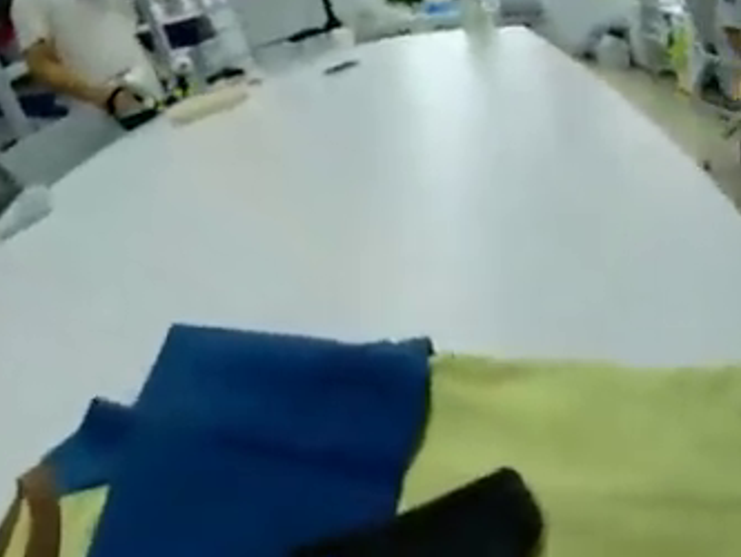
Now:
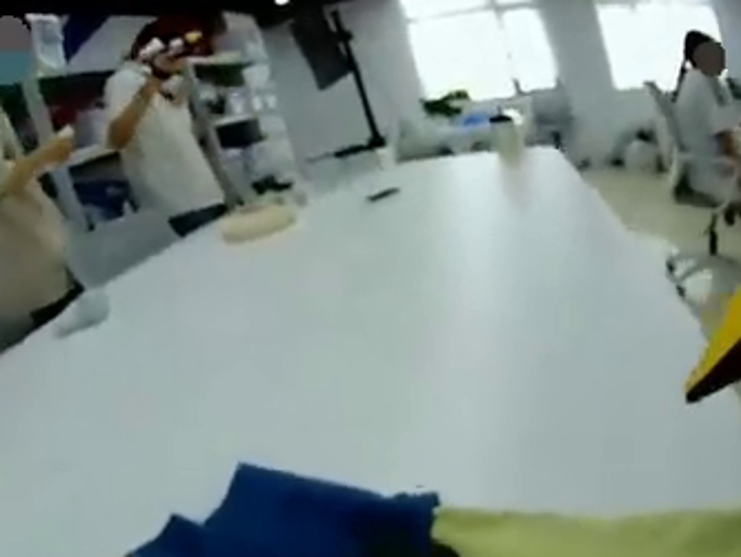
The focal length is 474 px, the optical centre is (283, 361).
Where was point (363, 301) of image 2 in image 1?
[322, 155]
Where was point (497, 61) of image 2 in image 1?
out of view
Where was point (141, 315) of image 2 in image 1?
[83, 203]
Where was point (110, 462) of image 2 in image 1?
[39, 352]
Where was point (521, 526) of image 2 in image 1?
[543, 381]
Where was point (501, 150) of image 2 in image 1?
[469, 27]
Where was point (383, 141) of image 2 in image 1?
[341, 23]
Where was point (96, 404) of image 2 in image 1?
[31, 295]
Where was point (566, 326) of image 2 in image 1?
[558, 169]
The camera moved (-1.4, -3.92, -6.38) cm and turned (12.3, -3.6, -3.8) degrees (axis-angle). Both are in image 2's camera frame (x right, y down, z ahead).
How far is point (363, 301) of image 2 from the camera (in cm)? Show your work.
In image 1: (322, 155)
Lens distortion: too large to triangulate
Depth by eye ≈ 58.4 cm
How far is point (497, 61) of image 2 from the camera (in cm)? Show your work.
In image 1: out of view, so can't triangulate
Depth by eye ≈ 417.6 cm
